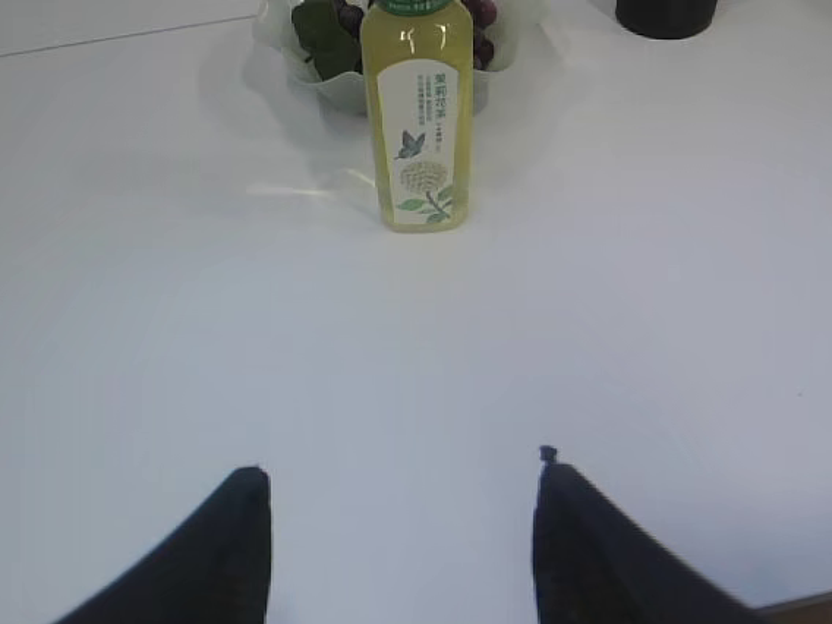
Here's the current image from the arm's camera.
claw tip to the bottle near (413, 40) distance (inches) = 12.3
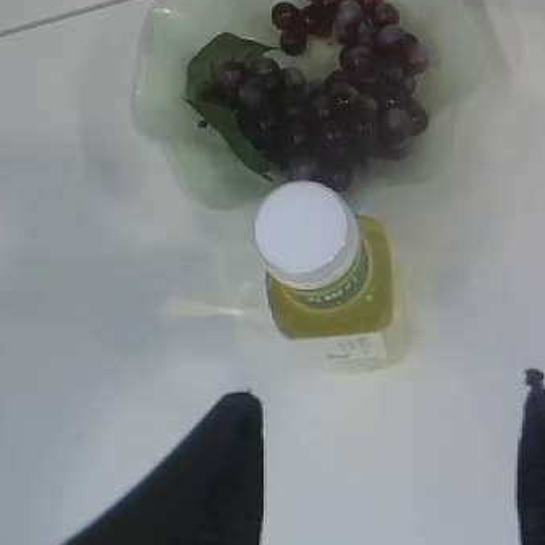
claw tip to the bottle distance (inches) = 8.5
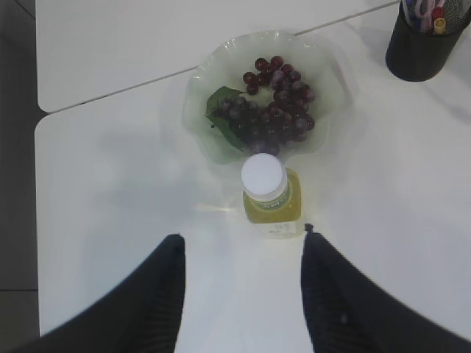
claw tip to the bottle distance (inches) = 7.4
